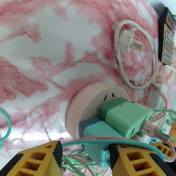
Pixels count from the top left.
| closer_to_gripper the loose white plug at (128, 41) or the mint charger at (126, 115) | mint charger |
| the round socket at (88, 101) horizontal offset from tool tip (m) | right by 0.011 |
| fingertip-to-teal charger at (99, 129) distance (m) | 0.028 |
